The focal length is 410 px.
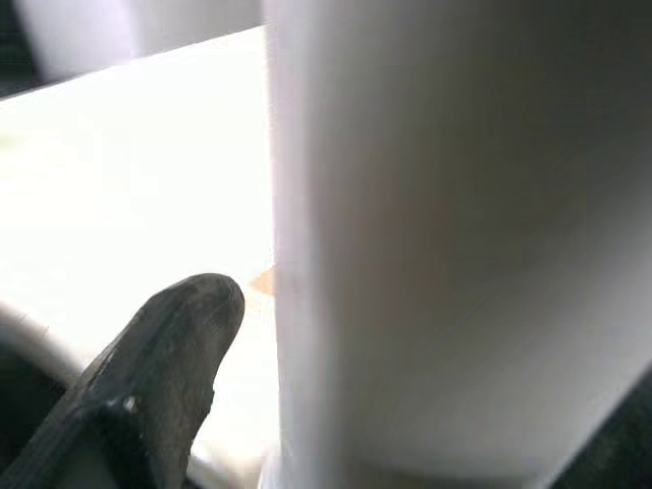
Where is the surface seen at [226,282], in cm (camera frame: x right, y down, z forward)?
(-1.9, 0.8, 8.1)

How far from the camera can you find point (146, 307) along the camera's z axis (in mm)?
70

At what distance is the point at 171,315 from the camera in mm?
68

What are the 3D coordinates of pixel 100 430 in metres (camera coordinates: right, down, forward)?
(-0.030, 0.025, 0.054)

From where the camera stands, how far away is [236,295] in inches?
3.12

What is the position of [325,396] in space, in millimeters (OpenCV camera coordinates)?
(0, 25, 66)

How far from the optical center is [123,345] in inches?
2.41

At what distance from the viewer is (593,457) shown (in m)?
0.06

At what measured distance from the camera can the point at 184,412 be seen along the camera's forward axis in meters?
0.07

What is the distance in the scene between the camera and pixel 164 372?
2.41 inches

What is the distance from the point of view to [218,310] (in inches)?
3.06

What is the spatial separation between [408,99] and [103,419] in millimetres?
56

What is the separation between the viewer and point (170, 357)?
0.06m
